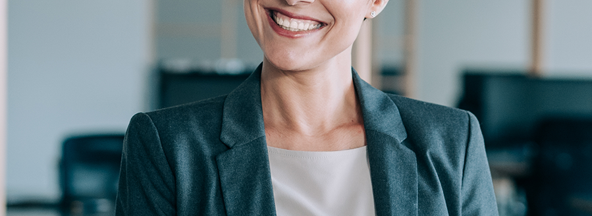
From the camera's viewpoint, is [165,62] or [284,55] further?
[165,62]

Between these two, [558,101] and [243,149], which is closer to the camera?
[243,149]

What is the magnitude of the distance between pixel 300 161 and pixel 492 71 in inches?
213

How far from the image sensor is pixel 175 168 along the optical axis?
125cm

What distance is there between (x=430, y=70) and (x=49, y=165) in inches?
131

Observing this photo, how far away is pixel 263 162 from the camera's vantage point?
50.0 inches

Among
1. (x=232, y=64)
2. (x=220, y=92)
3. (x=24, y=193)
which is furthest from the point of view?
(x=232, y=64)

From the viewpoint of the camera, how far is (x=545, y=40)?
6976mm

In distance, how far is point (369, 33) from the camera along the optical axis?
282 centimetres

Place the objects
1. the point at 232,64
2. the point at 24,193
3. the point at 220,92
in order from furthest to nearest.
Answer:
the point at 232,64, the point at 24,193, the point at 220,92

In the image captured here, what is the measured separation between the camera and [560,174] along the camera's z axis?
14.8 ft

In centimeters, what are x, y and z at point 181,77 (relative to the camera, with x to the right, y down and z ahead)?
(-59, -16, 423)

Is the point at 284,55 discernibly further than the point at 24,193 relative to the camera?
No

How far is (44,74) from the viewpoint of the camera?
5815mm

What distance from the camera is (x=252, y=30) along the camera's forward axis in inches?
51.6

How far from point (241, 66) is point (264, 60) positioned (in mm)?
5243

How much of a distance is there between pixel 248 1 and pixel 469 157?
445 mm

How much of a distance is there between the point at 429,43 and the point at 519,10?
853 mm

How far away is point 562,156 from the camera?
4.50m

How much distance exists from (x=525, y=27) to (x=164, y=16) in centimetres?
316

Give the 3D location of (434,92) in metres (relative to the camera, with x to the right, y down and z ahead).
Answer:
(1.24, -0.14, 7.20)

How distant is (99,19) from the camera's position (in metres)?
5.85

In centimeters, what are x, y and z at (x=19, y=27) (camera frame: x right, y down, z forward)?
(-194, -57, 575)
